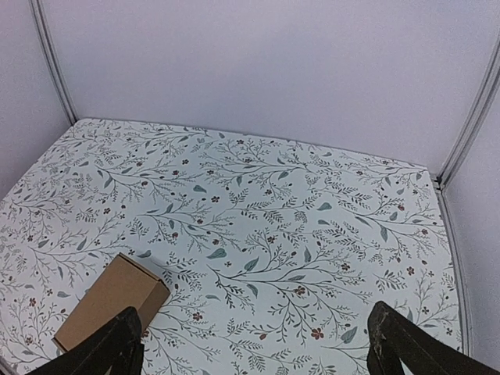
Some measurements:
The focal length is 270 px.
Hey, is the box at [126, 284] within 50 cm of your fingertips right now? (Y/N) Y
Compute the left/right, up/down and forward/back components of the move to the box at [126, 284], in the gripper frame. left 18.2 cm; down 18.7 cm; forward 18.8 cm
